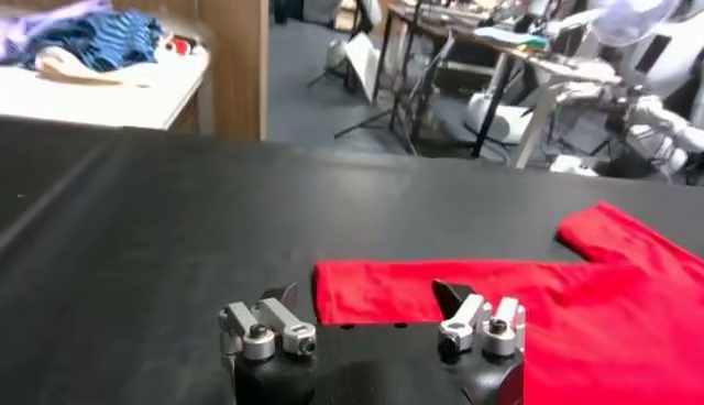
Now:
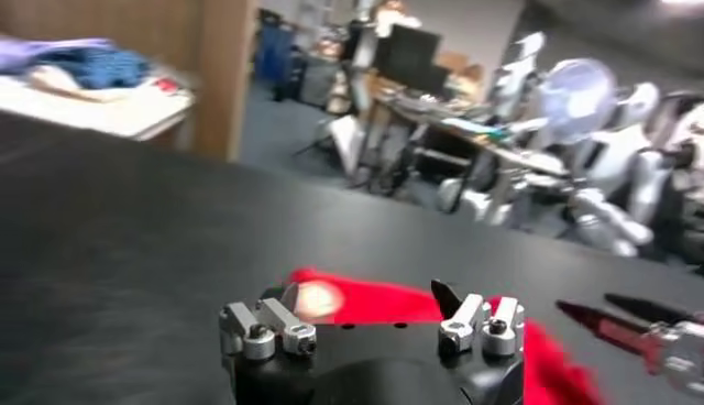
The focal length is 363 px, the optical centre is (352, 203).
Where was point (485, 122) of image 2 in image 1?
[517, 24]
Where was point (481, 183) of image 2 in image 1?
[512, 94]
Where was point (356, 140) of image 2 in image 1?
[373, 60]
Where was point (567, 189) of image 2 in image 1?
[619, 100]
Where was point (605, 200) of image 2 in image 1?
[664, 108]
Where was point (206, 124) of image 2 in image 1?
[228, 80]
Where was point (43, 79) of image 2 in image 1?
[55, 66]
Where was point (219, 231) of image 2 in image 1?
[305, 248]
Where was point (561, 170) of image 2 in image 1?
[613, 77]
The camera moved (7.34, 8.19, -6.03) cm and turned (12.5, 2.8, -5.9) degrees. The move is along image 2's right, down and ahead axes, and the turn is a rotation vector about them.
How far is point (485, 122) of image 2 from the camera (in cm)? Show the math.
In image 1: (517, 24)
Lens distortion: small
Without the rotation = (517, 24) rotated by (-12.5, -2.8, 5.9) degrees = (497, 131)
Shift in x = 497 - 485 = 12 px
Pixels from centre = 497 - 352 = 145 px
Depth = (focal length × move right - pixels from centre × move ahead) / shift = (363 × 7.34 - 145 × (-6.03)) / 12 = (2664.42 - (-874.35)) / 12 = 3538.77 / 12 = 294.9 cm
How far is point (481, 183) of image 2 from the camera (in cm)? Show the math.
In image 1: (512, 94)
Lens distortion: small
Without the rotation = (512, 94) rotated by (-12.5, -2.8, 5.9) degrees = (492, 192)
Shift in x = 492 - 481 = 11 px
Pixels from centre = 492 - 352 = 140 px
Depth = (focal length × move right - pixels from centre × move ahead) / shift = (363 × 7.34 - 140 × (-6.03)) / 11 = (2664.42 - (-844.2)) / 11 = 3508.62 / 11 = 319.0 cm
